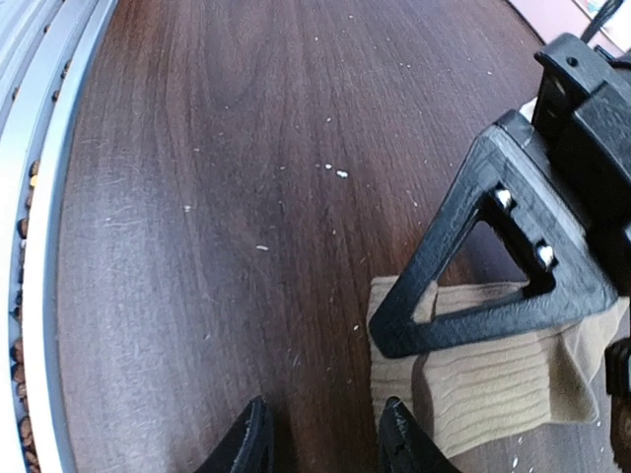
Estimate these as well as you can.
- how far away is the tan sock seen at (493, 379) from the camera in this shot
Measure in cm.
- 13.4 centimeters
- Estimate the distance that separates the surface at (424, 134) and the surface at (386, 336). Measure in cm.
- 12.0 centimeters
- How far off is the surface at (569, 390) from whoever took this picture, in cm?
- 13.8 centimeters
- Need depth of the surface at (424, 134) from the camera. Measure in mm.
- 178 millimeters
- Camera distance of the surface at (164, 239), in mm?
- 118 millimeters
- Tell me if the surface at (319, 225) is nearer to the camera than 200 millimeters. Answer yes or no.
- yes
